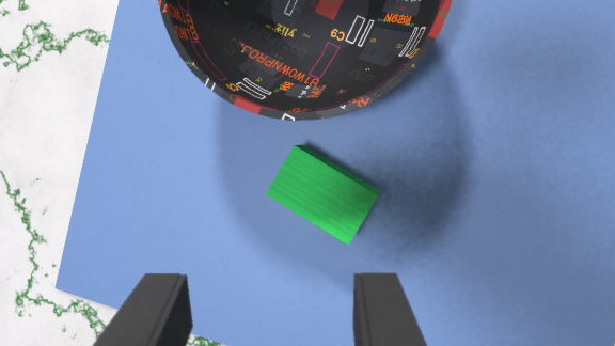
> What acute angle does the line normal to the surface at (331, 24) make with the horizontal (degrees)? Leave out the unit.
90
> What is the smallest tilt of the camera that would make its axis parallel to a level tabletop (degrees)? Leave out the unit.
79
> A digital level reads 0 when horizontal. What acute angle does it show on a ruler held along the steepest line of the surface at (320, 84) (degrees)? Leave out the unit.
48
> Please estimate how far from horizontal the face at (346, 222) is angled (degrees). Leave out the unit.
0
